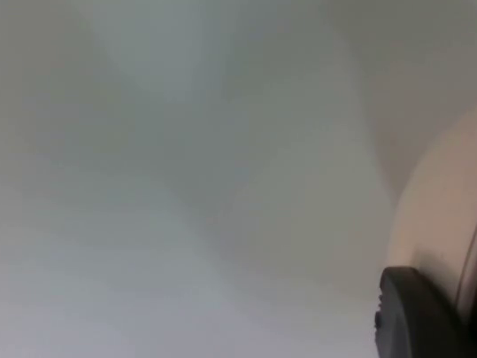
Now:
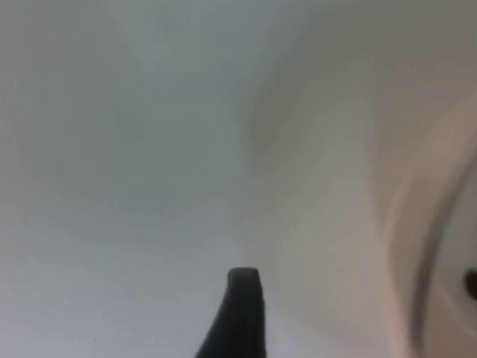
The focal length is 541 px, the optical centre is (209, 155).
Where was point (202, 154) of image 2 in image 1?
[143, 157]
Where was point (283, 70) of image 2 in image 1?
[206, 82]
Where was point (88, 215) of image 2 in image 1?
[52, 215]
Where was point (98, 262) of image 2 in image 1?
[63, 254]
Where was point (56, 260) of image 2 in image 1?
[27, 254]
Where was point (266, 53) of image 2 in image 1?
[190, 68]
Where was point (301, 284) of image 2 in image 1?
[238, 261]
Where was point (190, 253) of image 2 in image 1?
[141, 242]
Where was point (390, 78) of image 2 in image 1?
[298, 82]
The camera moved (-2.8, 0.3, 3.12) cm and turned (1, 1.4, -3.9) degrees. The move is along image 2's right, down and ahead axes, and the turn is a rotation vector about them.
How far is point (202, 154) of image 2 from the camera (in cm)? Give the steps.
Match in image 1: (143, 157)
Lens distortion: small
Corrected for the turn = (143, 157) rotated by (-1, -1.4, 3.9) degrees = (129, 161)
Parallax in x = 129 − 202 = -73 px
Pixels from centre = 129 − 209 = -80 px
Depth = (focal length × move right − pixels from centre × move ahead) ÷ parallax = (541 × (-2.8) − (-80) × 3.12) ÷ (-73) = (-1514.8 − (-249.6)) ÷ (-73) = -1265.2 ÷ (-73) = 17.3 cm
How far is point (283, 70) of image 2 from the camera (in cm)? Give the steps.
Match in image 1: (206, 82)
Lens distortion: small
Corrected for the turn = (206, 82) rotated by (-1, -1.4, 3.9) degrees = (197, 91)
Parallax in x = 197 − 283 = -86 px
Pixels from centre = 197 − 209 = -12 px
Depth = (focal length × move right − pixels from centre × move ahead) ÷ parallax = (541 × (-2.8) − (-12) × 3.12) ÷ (-86) = (-1514.8 − (-37.44)) ÷ (-86) = -1477.36 ÷ (-86) = 17.2 cm
